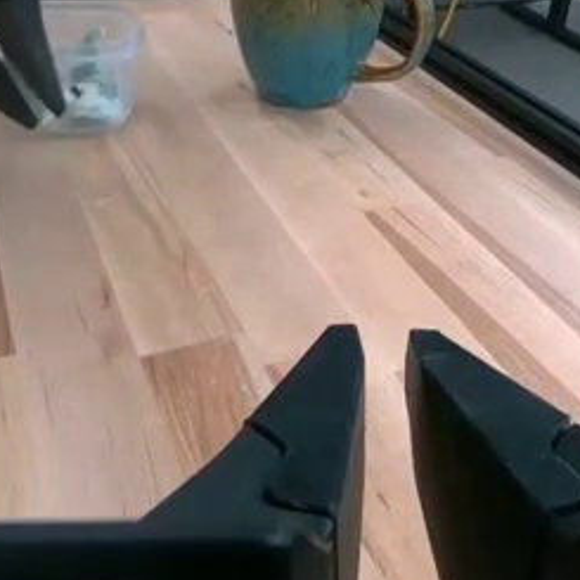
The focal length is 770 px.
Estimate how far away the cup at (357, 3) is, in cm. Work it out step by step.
True size ≈ 12.2 cm
Edges: (232, 8), (431, 1)
Size in pixels = √((431 - 232)² + (8 - 1)²) = 199 px
Depth = focal length × true size / size in pixels = 770 × 12.2 / 199 = 47.2 cm
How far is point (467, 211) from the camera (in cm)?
42.3
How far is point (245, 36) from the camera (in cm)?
49.0
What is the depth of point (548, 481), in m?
0.064
